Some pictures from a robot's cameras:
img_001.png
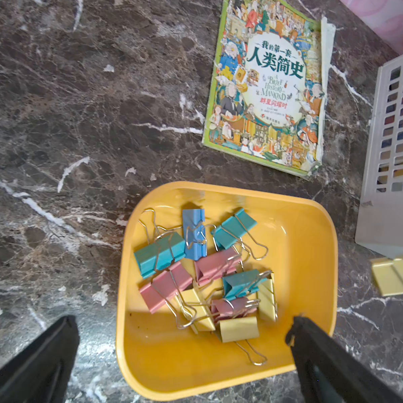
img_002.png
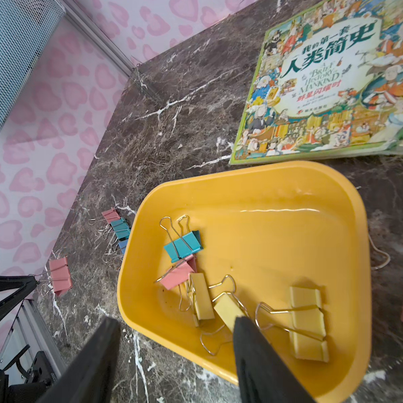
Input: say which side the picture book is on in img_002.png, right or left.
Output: right
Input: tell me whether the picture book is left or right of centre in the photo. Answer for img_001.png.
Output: right
